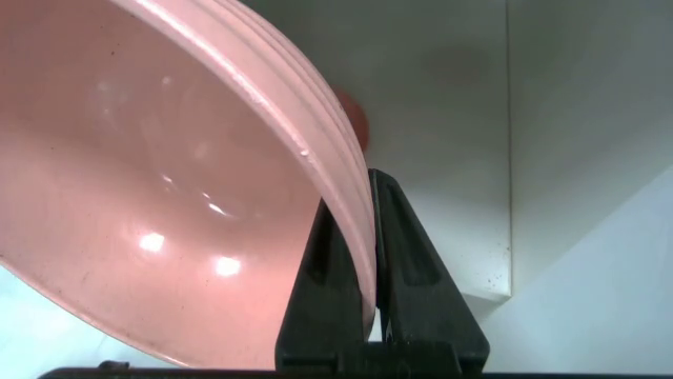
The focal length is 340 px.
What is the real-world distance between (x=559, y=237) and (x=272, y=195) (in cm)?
16.3

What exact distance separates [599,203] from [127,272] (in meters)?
0.22

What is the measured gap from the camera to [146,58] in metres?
0.13

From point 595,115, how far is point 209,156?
0.19 metres

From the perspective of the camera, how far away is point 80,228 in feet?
0.48

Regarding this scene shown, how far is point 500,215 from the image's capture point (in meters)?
0.33

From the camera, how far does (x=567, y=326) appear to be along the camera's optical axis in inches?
6.80

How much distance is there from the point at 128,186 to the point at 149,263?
3.6 centimetres

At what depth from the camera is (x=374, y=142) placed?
397mm

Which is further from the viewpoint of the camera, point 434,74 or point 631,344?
point 434,74

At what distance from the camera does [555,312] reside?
0.610 feet

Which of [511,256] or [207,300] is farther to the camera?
[511,256]

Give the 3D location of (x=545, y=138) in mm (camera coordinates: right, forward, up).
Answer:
(153, 248, 37)

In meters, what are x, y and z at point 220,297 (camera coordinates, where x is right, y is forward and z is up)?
(-0.052, 0.157, -0.049)

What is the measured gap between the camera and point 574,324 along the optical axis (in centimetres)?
16.6

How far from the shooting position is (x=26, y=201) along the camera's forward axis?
13.6 centimetres

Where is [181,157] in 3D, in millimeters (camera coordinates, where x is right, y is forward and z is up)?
(-69, 155, 14)

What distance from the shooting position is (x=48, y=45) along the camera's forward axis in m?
0.12

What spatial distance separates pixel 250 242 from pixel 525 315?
0.19 metres

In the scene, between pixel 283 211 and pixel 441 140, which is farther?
pixel 441 140

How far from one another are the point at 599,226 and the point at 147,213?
0.21m

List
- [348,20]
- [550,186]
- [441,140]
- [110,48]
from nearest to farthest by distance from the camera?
[110,48] → [550,186] → [441,140] → [348,20]

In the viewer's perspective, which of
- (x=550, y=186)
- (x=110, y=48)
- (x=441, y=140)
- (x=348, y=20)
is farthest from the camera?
(x=348, y=20)
